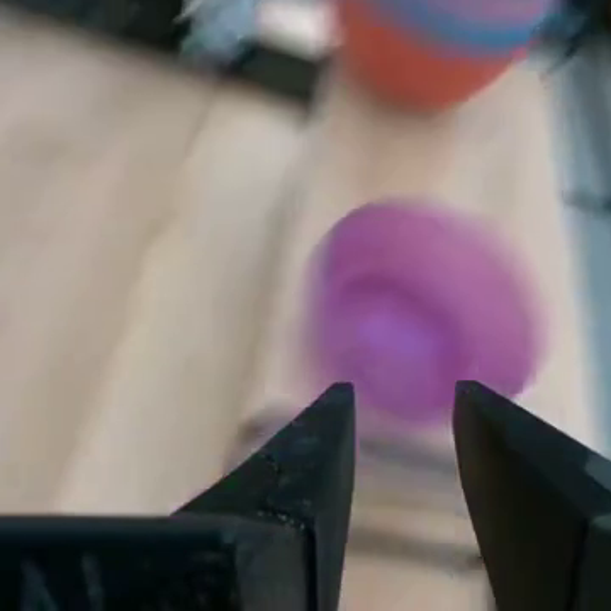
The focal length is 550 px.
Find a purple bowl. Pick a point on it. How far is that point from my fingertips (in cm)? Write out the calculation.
Where the fingertips would meet: pixel (402, 403), depth ≈ 10.9 cm
Purple bowl: pixel (423, 331), depth ≈ 29.5 cm
Ahead = object depth − fingertip depth = 29.5 − 10.9 = 18.6 cm
Right of the fingertips ≈ 2.9 cm
Down from the fingertips ≈ -0.6 cm
Total distance = √(ahead² + right² + down²) = √(18.6² + 2.9² + (-0.6)²) = 18.8 cm
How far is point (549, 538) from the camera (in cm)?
6.7
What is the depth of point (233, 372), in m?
0.42
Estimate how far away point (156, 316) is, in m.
0.42
